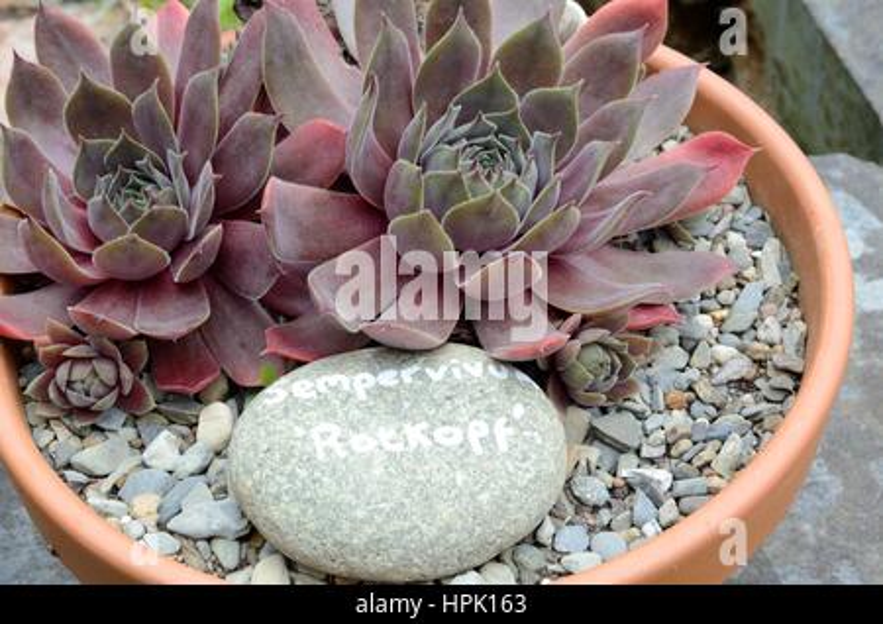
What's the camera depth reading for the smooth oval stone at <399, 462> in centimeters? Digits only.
65.6

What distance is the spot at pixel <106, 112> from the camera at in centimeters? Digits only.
71.5

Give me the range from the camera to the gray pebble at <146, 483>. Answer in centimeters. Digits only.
69.5

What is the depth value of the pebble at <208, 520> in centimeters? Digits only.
68.0

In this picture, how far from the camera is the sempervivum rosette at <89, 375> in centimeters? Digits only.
70.1

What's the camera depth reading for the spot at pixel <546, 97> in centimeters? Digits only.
69.0

